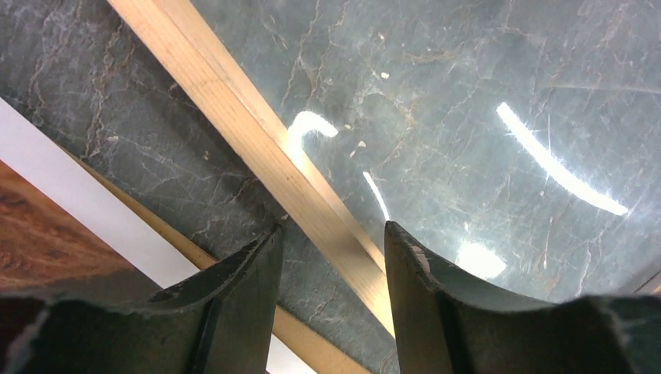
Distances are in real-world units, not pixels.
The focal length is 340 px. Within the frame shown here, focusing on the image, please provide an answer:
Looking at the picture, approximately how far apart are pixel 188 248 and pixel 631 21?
0.24m

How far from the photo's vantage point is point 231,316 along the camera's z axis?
75mm

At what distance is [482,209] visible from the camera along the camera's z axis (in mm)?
178

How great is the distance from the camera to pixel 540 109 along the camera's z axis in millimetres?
172

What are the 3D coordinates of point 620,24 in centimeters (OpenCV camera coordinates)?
(14.6, -8.4, 17.1)

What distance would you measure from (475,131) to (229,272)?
13.3cm

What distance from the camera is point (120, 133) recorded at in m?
0.13

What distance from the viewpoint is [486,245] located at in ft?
0.61

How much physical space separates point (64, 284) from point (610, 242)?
0.951ft

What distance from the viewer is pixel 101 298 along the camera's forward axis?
136mm

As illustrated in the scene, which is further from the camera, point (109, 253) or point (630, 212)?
point (630, 212)

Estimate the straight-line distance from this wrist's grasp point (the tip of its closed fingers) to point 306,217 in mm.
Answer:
24

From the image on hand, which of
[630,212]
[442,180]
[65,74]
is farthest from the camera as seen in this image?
[630,212]

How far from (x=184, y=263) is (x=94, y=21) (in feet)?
0.31

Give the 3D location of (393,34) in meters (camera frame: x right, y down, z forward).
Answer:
(0.025, -0.066, 0.144)

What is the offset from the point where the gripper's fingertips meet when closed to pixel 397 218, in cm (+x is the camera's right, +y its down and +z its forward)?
(3.3, -0.3, 1.7)

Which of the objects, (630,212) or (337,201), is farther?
(630,212)

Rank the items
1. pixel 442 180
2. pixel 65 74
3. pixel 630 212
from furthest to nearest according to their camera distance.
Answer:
pixel 630 212, pixel 442 180, pixel 65 74

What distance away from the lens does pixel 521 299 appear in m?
0.07

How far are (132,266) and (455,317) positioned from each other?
128 millimetres

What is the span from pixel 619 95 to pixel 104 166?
0.832 feet

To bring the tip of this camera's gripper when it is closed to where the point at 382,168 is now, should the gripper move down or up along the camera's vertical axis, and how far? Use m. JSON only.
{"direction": "up", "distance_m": 0.028}

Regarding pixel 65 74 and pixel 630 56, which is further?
pixel 630 56

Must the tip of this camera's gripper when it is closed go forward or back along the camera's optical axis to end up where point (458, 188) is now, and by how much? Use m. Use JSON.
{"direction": "forward", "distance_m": 0.022}

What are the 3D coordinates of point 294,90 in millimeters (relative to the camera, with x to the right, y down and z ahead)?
(-17, -40, 139)

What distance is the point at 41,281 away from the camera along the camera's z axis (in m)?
0.13

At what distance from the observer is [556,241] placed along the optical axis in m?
0.20
